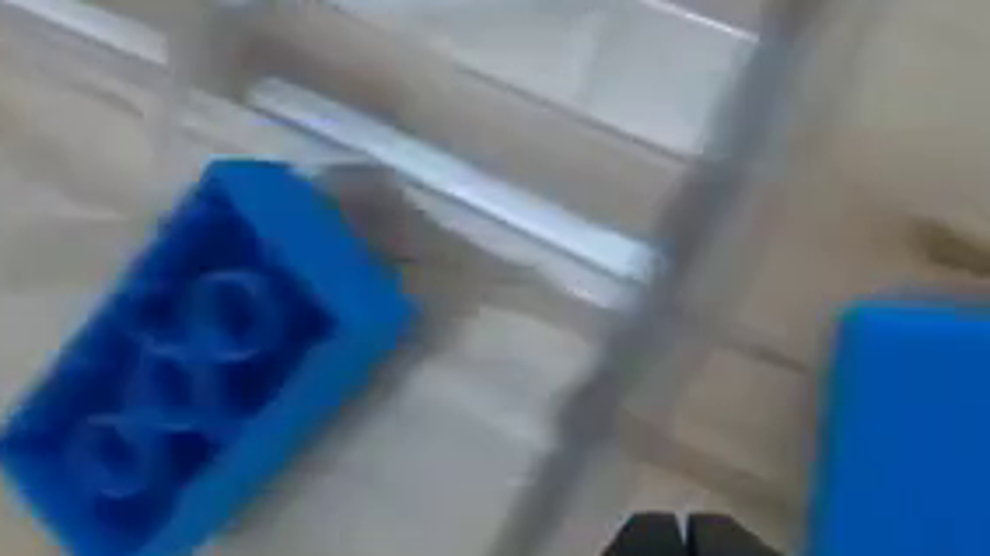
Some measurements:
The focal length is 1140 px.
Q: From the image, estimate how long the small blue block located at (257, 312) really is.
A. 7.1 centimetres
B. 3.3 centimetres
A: A
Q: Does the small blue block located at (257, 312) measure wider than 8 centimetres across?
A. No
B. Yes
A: A
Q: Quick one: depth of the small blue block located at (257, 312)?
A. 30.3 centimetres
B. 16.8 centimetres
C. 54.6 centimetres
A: B
